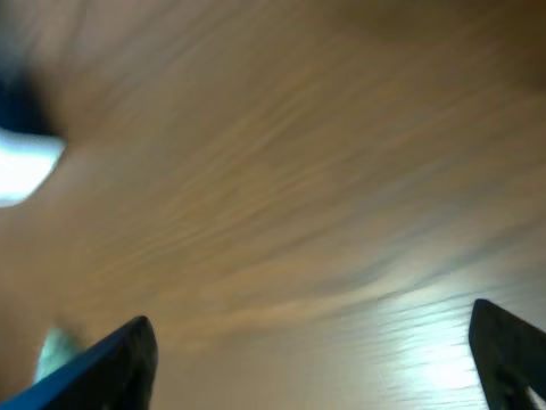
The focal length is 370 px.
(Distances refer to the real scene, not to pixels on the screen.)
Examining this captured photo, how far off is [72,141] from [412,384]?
0.313 metres

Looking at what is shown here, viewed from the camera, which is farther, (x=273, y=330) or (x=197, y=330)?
(x=197, y=330)

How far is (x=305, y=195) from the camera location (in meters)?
0.214

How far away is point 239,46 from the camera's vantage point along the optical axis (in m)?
0.216

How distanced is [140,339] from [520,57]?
0.174 metres

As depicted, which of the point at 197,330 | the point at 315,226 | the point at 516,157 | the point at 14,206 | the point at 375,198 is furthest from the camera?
the point at 14,206

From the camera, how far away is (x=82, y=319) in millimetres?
375

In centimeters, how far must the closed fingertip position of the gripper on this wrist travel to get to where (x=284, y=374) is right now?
17.7

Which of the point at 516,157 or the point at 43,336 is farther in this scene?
the point at 43,336

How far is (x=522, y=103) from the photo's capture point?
0.149 metres

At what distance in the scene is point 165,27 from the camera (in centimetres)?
24.2

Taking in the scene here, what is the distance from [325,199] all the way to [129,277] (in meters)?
0.199

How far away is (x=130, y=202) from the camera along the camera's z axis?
0.298 meters

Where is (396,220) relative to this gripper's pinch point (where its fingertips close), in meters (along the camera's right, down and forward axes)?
(0.058, -0.026, 0.094)

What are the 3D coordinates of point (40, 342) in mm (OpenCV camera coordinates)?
(-260, 154, 434)

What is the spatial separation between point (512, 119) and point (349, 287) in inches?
4.72

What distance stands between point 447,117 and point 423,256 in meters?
0.070

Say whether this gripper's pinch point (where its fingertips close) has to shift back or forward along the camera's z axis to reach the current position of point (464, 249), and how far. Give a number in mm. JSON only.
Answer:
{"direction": "forward", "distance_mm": 79}

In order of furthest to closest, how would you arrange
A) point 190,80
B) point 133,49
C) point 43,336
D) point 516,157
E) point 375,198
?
point 43,336, point 133,49, point 190,80, point 375,198, point 516,157

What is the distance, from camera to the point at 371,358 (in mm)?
213

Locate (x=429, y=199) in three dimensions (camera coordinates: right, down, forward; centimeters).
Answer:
(7.8, -0.3, 17.8)

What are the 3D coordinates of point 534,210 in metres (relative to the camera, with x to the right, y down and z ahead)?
(0.116, 0.002, 0.155)

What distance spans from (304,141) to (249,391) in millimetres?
188

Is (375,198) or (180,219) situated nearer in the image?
(375,198)

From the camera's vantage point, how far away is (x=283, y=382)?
254 mm

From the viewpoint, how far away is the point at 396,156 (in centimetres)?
18.2

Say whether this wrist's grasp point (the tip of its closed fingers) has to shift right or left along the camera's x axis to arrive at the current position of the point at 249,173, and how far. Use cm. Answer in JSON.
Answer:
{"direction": "left", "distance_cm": 2.1}
